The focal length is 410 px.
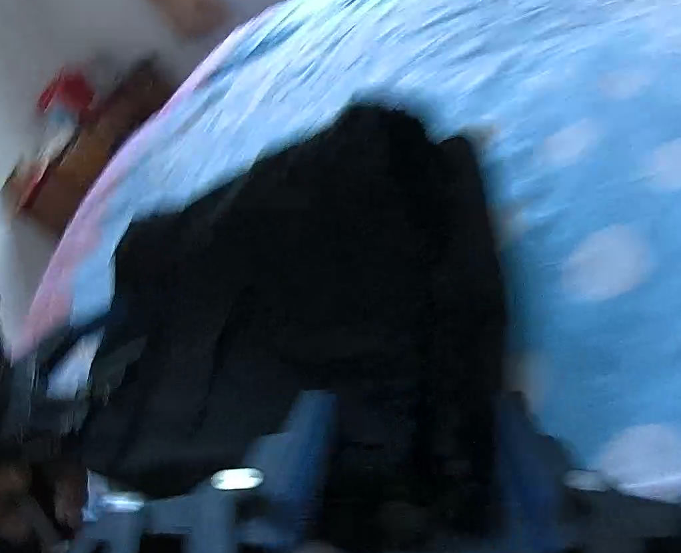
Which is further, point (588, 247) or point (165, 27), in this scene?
point (165, 27)

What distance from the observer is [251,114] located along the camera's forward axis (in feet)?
1.66

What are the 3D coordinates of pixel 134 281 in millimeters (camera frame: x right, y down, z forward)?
(-148, 2, 266)

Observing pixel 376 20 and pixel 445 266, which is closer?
pixel 445 266

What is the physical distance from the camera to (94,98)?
2.22 m

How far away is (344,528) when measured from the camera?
12.0 centimetres

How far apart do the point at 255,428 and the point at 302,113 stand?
0.34 metres

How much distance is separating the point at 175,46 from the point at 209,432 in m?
2.88

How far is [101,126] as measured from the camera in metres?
1.96

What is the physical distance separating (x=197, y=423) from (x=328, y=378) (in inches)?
2.83

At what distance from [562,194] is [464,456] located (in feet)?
0.40

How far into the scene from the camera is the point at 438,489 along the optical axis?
0.11 meters

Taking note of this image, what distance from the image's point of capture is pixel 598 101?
0.18 m

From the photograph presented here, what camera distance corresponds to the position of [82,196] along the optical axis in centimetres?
178.6

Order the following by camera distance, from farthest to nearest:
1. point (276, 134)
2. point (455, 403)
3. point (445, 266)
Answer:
point (276, 134) → point (445, 266) → point (455, 403)

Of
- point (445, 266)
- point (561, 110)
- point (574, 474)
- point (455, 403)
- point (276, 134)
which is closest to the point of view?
point (574, 474)

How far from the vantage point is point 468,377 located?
0.13 m

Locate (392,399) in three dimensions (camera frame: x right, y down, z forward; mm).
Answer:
(17, 43, 137)

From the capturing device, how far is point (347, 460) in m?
0.12

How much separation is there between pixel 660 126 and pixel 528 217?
0.273ft

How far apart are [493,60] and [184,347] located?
0.956ft

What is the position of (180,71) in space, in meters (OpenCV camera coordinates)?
(-1.160, -1.402, 2.436)

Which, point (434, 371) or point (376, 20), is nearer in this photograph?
point (434, 371)
